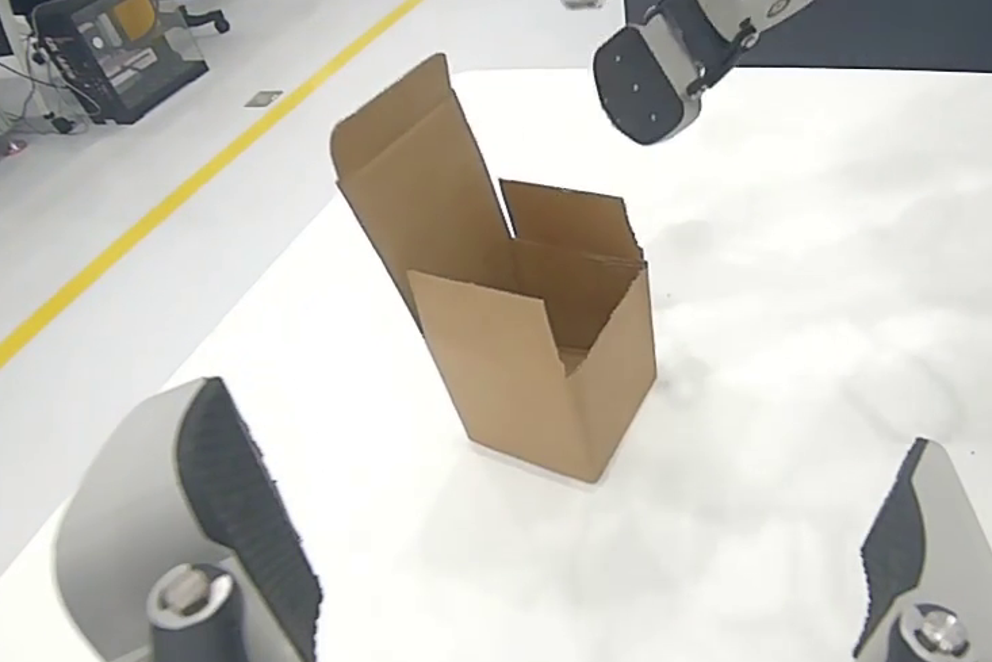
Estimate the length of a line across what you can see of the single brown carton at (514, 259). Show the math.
Real span: about 20.2 cm
Endpoints: (415, 68), (615, 452)
Span in pixels = sqrt((615 - 415)^2 + (452 - 68)^2) = 433 px
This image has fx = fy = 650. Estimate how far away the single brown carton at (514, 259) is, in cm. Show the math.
Distance from the camera = focal length * real span / span in pixels = 650 * 20.2 / 433 = 30.3 cm
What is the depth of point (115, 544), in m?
0.082
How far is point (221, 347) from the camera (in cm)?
45.0
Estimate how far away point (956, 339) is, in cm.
36.2
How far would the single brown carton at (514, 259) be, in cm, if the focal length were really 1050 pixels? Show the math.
Distance from the camera = focal length * real span / span in pixels = 1050 * 20.2 / 433 = 49.0 cm
